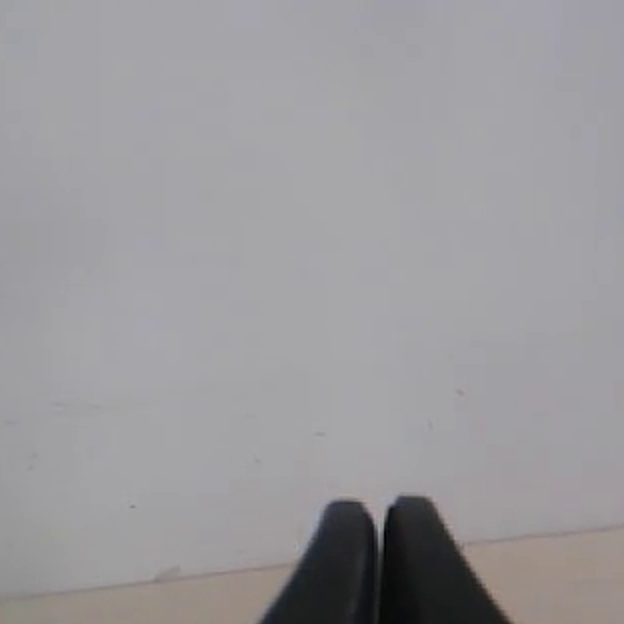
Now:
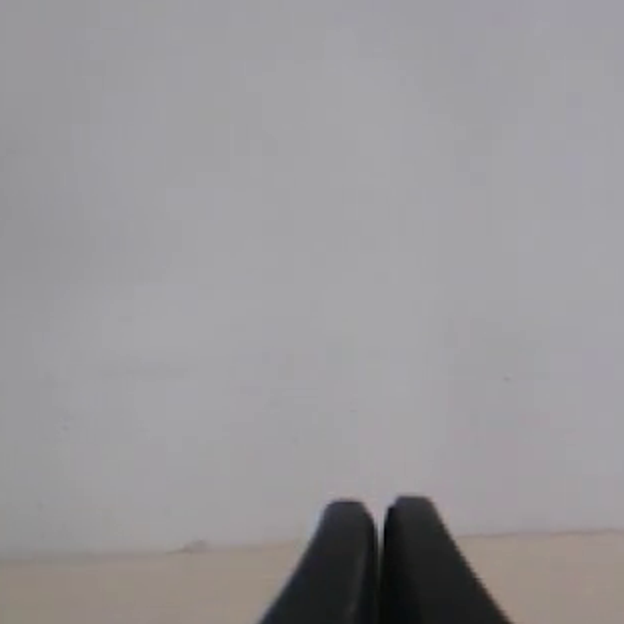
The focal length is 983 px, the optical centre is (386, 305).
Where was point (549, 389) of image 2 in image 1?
[504, 405]
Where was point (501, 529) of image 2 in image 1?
[466, 539]
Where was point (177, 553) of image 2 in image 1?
[151, 584]
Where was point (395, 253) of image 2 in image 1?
[346, 285]
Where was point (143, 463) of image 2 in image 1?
[111, 501]
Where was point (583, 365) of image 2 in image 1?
[535, 380]
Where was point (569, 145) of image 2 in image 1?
[508, 173]
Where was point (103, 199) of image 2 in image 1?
[52, 250]
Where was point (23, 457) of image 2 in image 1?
out of view
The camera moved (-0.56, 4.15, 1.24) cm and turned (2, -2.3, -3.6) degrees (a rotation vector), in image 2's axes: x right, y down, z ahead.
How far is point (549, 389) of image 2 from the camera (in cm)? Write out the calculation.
Match in image 1: (504, 405)
Lens distortion: small
Corrected for the turn = (504, 405) rotated by (-2, 2.3, 3.6) degrees = (537, 449)
Parallax in y = 449 - 389 = 60 px
Pixels from centre = 449 - 305 = 144 px
Depth = (focal length · move down - pixels from centre · move ahead) / parallax = (983 · 4.15 - 144 · 1.24) / 60 = (4079.45 - 178.56) / 60 = 3900.89 / 60 = 65.0 cm
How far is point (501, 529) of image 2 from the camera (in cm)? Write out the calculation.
Match in image 1: (466, 539)
Lens distortion: small
Corrected for the turn = (466, 539) rotated by (-2, 2.3, 3.6) degrees = (491, 582)
Parallax in y = 582 - 529 = 53 px
Pixels from centre = 582 - 305 = 277 px
Depth = (focal length · move down - pixels from centre · move ahead) / parallax = (983 · 4.15 - 277 · 1.24) / 53 = (4079.45 - 343.48) / 53 = 3735.97 / 53 = 70.5 cm
